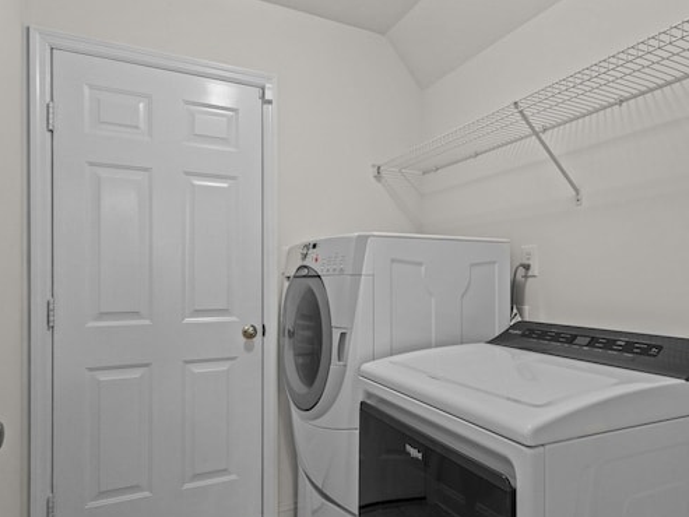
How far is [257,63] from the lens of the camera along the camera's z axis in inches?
88.2

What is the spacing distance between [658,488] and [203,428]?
1.75 meters

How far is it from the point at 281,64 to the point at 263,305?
3.95ft

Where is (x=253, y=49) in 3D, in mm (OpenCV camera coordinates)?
(-439, -1014, 2236)

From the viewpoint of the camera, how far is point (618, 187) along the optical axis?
150cm

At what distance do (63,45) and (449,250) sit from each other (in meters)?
1.75

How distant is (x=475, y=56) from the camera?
87.5 inches

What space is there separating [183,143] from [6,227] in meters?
0.79

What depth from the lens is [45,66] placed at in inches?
72.4

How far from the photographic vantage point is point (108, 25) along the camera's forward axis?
6.42 feet

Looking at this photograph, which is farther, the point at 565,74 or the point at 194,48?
the point at 194,48

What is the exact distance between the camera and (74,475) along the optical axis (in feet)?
6.00

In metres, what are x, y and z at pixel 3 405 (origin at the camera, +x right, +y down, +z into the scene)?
(-1.12, 0.49, 1.48)

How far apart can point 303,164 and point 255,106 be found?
36cm

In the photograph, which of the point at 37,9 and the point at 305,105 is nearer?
the point at 37,9

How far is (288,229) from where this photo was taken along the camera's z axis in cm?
226

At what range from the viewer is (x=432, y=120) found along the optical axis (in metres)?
2.57

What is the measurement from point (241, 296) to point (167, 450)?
749 millimetres

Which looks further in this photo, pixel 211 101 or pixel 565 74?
pixel 211 101

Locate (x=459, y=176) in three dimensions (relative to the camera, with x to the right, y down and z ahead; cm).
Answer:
(59, -42, 231)

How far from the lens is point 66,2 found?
6.19 ft
